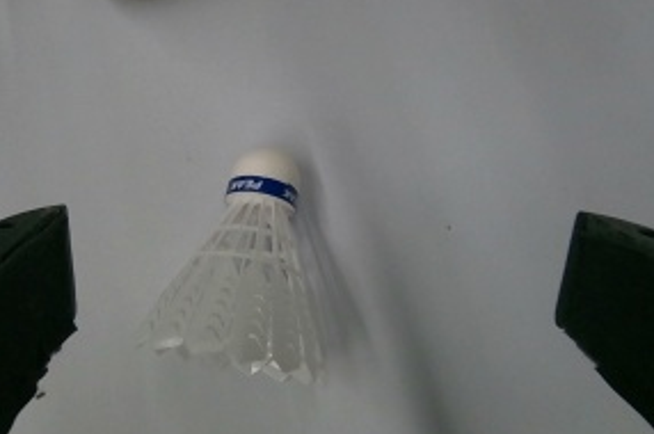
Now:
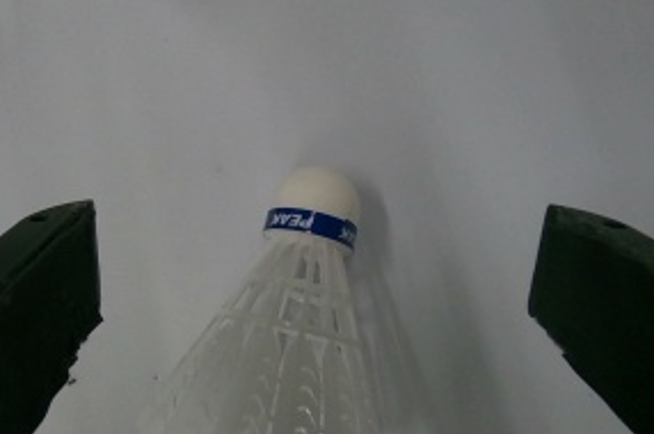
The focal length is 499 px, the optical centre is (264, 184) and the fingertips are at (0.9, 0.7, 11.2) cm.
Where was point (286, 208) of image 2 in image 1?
[242, 176]
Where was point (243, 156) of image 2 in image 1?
[207, 145]
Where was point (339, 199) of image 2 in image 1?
[282, 169]
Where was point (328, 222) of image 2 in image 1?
[273, 185]
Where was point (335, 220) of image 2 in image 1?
[279, 183]
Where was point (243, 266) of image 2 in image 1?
[206, 229]
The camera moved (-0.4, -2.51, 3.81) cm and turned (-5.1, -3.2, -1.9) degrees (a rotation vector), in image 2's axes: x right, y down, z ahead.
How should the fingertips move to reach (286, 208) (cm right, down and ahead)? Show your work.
In image 1: (242, 176)
Lens distortion: small
Without the rotation = (242, 176) rotated by (5.1, 3.2, 1.9) degrees = (271, 131)
Parallax in y = 131 − 208 = -77 px
Pixels from centre = 131 − 184 = -53 px
Depth = (focal length × move down − pixels from centre × move ahead) ÷ parallax = (499 × (-2.51) − (-53) × 3.81) ÷ (-77) = (-1252.49 − (-201.93)) ÷ (-77) = -1050.56 ÷ (-77) = 13.6 cm
Right of the camera = (x − centre x) × depth ÷ focal length = (286 − 264) × 13.6 ÷ 499 = 0.6 cm
Down from the camera = (y − centre y) × depth ÷ focal length = (208 − 184) × 13.6 ÷ 499 = 0.7 cm
Offset = (right, down, depth) − fingertips = (0.6, 0.7, 13.6) − (0.9, 0.7, 11.2) = (-0.3, 0.0, 2.4) cm
Is that point where the fingertips would close? no
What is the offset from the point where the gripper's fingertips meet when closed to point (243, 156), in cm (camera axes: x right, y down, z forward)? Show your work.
In image 1: (207, 145)
Lens distortion: small
Without the rotation = (207, 145) rotated by (5.1, 3.2, 1.9) degrees = (237, 99)
Parallax in y = 99 − 156 = -57 px
Pixels from centre = 99 − 184 = -85 px
Depth = (focal length × move down − pixels from centre × move ahead) ÷ parallax = (499 × (-2.51) − (-85) × 3.81) ÷ (-57) = (-1252.49 − (-323.85)) ÷ (-57) = -928.64 ÷ (-57) = 16.3 cm
Right of the camera = (x − centre x) × depth ÷ focal length = (243 − 264) × 16.3 ÷ 499 = -0.7 cm
Down from the camera = (y − centre y) × depth ÷ focal length = (156 − 184) × 16.3 ÷ 499 = -0.9 cm
Offset = (right, down, depth) − fingertips = (-0.7, -0.9, 16.3) − (0.9, 0.7, 11.2) = (-1.6, -1.6, 5.1) cm
Is that point where the fingertips would close? no
